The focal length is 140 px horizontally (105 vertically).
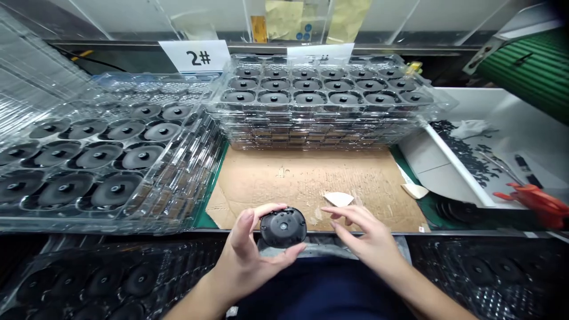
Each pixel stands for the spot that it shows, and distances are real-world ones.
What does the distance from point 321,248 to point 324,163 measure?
26.5cm

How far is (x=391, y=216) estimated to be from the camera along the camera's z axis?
1.059 feet

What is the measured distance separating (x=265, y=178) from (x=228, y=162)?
126 millimetres

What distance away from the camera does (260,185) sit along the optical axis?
35.7 centimetres

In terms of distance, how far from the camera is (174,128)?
0.27 m

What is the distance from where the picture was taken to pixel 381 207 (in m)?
0.33

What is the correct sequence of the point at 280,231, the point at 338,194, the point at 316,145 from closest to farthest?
the point at 280,231
the point at 338,194
the point at 316,145

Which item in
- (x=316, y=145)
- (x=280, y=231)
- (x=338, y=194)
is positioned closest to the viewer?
(x=280, y=231)

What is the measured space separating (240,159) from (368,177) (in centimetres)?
36.6

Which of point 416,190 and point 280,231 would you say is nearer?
point 280,231

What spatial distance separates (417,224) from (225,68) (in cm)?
67.7

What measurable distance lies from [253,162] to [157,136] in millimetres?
218

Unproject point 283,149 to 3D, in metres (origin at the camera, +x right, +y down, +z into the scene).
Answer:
(0.003, -0.043, 0.425)

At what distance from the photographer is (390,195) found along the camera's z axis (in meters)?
0.35

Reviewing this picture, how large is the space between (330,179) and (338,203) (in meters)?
0.08

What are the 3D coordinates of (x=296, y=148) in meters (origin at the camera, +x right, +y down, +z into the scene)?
(0.044, -0.048, 0.423)

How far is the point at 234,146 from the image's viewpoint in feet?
1.34

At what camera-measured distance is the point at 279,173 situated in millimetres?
377

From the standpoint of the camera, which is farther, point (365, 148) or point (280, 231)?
point (365, 148)

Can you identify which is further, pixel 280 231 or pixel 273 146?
pixel 273 146

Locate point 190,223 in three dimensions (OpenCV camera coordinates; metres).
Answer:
(-0.189, 0.172, 0.282)

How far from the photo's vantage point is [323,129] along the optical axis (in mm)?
331

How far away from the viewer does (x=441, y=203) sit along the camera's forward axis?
31.6cm
